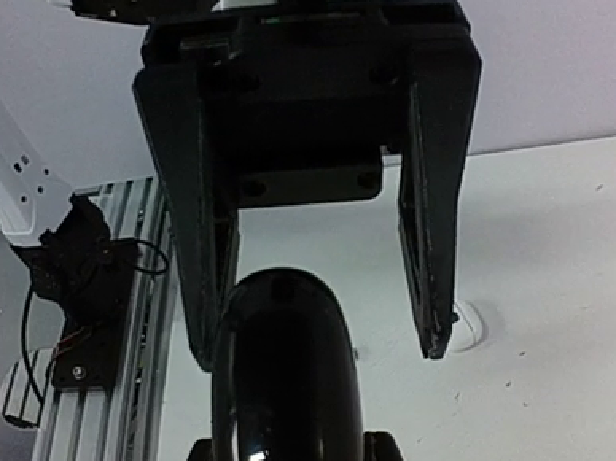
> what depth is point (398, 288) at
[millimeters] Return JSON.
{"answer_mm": 555}
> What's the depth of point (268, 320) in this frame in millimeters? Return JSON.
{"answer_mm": 82}
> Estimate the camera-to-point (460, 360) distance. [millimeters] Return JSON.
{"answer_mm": 486}
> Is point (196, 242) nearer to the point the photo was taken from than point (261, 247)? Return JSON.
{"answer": true}
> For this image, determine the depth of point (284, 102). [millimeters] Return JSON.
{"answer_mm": 156}
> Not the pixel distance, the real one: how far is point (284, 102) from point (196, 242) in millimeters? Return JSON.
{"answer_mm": 50}
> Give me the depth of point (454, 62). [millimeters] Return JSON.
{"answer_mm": 143}
